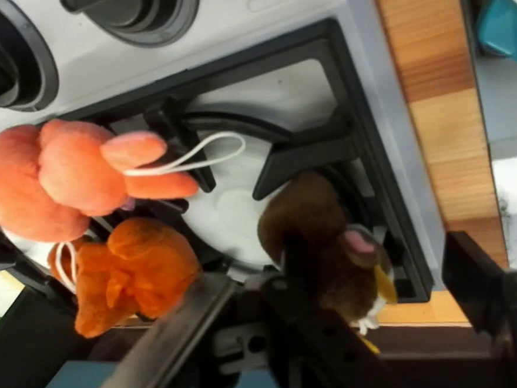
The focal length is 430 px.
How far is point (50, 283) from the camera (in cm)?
28.7
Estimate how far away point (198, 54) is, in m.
0.153
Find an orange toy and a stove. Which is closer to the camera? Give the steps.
Orange toy: at (139, 269), depth ≈ 19.1 cm
Stove: at (269, 71), depth ≈ 14.5 cm
Compare the depths: 14.5 < 19.1
Answer: stove
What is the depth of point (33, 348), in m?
0.341
